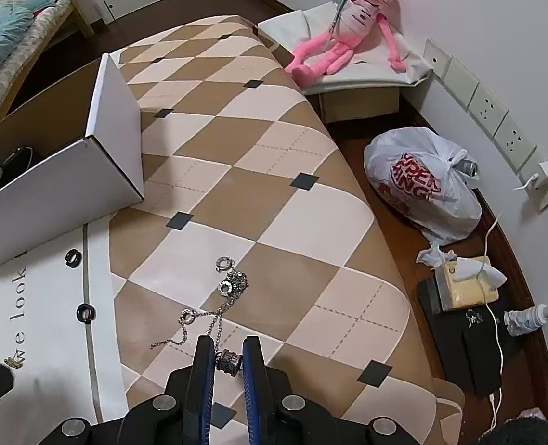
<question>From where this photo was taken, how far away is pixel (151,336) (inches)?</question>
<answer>~5.8 inches</answer>
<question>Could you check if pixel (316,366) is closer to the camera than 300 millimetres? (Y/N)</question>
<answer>Y</answer>
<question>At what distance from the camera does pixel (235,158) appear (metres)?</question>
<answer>~0.204 metres</answer>
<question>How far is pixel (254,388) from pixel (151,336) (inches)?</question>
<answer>~3.8 inches</answer>
